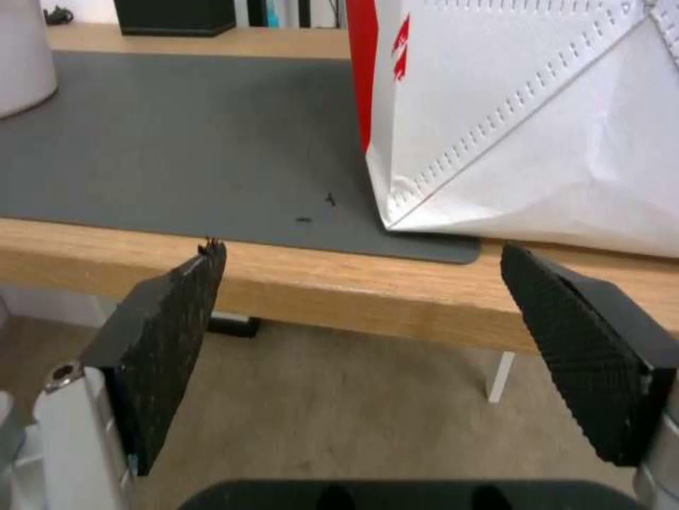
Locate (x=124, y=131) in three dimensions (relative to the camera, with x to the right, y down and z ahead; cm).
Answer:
(-22.1, -9.4, 34.8)

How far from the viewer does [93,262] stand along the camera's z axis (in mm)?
225

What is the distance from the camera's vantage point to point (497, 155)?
194 millimetres

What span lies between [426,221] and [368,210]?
46mm

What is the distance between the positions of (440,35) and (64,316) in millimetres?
1619

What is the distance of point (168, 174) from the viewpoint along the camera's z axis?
0.285 metres

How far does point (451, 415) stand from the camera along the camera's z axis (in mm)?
1029

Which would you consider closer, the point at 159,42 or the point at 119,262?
the point at 119,262

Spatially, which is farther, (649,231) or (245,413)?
(245,413)

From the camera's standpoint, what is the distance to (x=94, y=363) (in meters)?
0.073

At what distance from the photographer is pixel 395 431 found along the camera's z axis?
100.3cm

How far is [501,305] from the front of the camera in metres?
0.198

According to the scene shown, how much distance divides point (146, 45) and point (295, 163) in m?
0.532

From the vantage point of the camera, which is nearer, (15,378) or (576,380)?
(576,380)

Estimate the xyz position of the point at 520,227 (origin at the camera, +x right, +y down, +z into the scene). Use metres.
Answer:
(0.110, -0.012, 0.208)

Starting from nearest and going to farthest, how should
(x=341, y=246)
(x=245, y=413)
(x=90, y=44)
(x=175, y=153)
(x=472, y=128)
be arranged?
(x=472, y=128) < (x=341, y=246) < (x=175, y=153) < (x=90, y=44) < (x=245, y=413)

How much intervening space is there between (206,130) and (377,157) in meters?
0.206

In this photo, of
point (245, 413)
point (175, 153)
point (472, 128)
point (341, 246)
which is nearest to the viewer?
point (472, 128)

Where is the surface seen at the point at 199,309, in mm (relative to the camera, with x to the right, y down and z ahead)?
(-44, 13, 107)

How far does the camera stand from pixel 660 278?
0.203 meters

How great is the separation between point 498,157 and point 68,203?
0.995ft

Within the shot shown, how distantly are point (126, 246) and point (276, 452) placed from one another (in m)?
0.863

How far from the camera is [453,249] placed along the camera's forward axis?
0.730 ft
